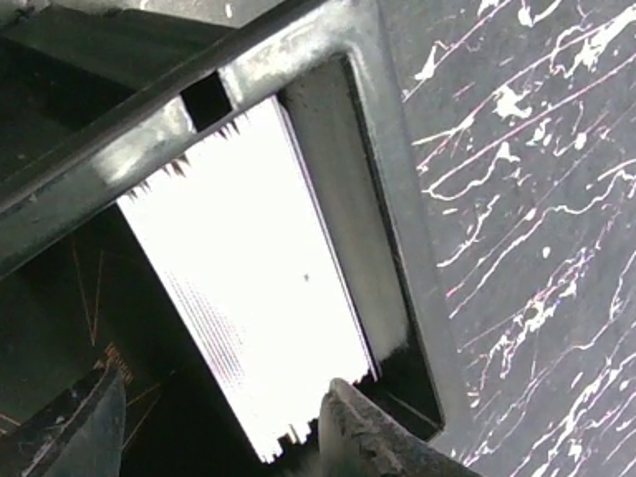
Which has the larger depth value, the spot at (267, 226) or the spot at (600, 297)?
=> spot at (600, 297)
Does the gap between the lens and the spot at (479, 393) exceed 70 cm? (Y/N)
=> N
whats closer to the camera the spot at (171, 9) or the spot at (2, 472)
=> spot at (2, 472)
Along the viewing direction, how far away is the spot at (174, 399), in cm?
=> 19.4
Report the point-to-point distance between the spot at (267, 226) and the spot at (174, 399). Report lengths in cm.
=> 7.3
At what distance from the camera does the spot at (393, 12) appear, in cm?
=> 22.7
